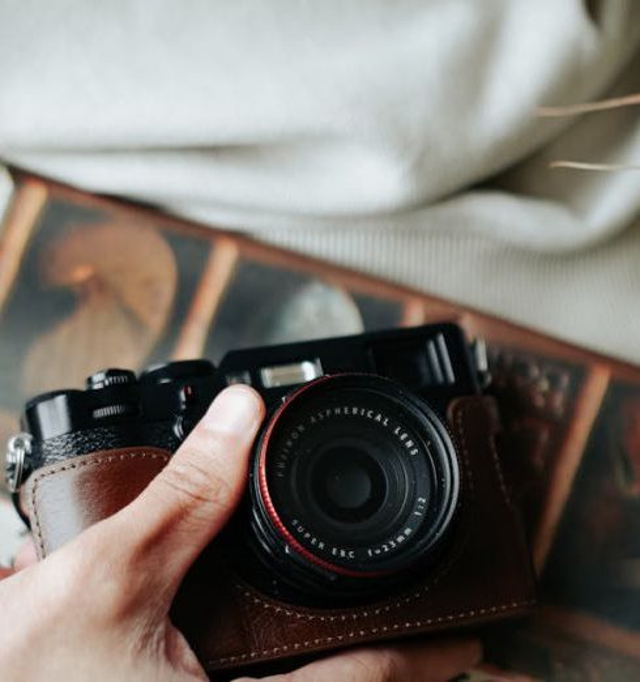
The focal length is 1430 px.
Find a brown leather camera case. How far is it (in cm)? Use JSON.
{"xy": [293, 629], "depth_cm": 35.4}
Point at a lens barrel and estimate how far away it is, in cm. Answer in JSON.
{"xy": [352, 486], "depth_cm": 35.3}
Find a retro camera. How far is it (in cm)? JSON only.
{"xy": [310, 485], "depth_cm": 35.0}
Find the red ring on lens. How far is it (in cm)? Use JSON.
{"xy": [268, 498], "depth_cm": 33.9}
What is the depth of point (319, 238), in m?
0.444
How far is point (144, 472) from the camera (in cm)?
34.9
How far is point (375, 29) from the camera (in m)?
0.419
